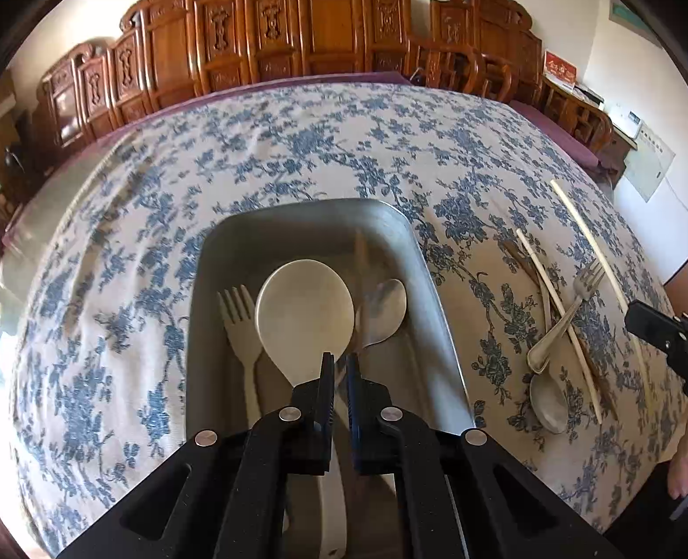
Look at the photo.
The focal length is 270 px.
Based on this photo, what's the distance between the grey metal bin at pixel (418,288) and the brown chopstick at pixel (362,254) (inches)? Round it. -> About 2 inches apart.
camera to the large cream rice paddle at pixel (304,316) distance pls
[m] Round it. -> The large cream rice paddle at pixel (304,316) sits about 0.14 meters away.
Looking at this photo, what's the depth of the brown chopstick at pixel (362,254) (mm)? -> Close to 194 millimeters.
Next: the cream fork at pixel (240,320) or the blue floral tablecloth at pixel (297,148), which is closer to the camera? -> I'd say the cream fork.
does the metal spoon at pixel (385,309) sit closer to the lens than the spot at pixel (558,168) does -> Yes.
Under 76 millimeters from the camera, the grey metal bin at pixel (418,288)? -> No.
